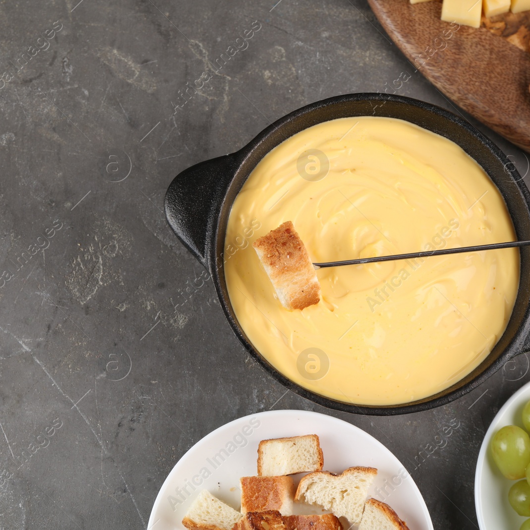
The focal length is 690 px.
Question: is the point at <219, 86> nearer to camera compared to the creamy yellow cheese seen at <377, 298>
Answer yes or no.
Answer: No.

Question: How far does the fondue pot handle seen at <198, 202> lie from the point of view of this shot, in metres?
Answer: Approx. 0.330 metres.

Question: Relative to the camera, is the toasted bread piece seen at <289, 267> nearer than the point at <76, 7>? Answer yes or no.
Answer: Yes.

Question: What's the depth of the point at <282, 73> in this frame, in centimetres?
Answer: Approx. 40.7 centimetres.

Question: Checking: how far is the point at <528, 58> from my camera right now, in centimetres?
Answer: Approx. 38.6 centimetres.

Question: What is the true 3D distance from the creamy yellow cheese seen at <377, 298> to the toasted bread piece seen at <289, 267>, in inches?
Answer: Approx. 1.8 inches.

